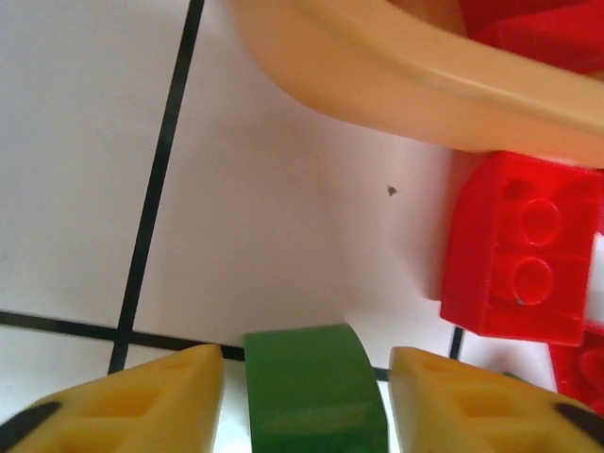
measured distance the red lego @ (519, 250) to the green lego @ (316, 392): 6 centimetres
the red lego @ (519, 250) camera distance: 10 centimetres
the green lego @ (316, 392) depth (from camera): 9 centimetres
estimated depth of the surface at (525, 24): 8 centimetres
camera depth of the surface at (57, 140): 10 centimetres
